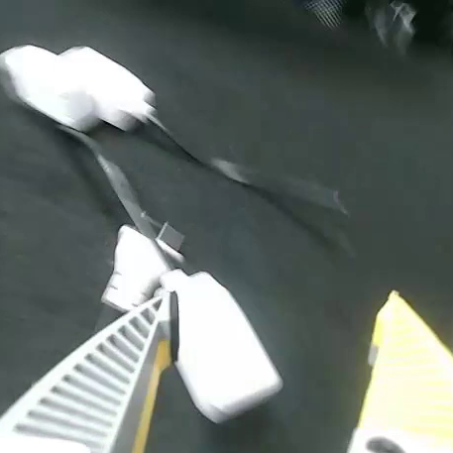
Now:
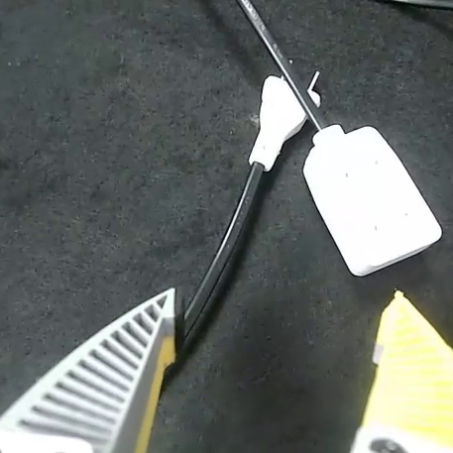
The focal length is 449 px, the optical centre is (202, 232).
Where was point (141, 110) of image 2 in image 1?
[3, 249]
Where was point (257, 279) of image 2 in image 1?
hidden
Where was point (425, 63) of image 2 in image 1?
[253, 221]
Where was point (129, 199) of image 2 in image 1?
out of view
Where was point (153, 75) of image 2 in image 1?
[18, 218]
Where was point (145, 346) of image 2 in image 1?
on the gripper
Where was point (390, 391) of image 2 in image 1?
on the gripper
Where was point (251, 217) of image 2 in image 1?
hidden
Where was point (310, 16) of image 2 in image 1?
[164, 178]
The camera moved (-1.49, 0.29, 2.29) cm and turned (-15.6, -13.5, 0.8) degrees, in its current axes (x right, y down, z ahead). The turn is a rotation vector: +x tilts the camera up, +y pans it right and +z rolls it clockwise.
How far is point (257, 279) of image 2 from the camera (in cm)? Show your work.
In image 1: hidden, so can't triangulate
Depth by eye ≈ 16.9 cm
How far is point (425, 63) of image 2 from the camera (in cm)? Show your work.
In image 1: (253, 221)
Lens distortion: small
With the camera's turn undone = (253, 221) rotated by (15.6, 13.5, -0.8) degrees = (370, 88)
Parallax in x = 370 - 425 = -55 px
Pixels from centre = 370 - 202 = 168 px
Depth = (focal length * move right - pixels from centre * move ahead) / parallax = (449 * (-1.49) - 168 * 2.29) / (-55) = (-669.01 - 384.72) / (-55) = -1053.73 / (-55) = 19.2 cm
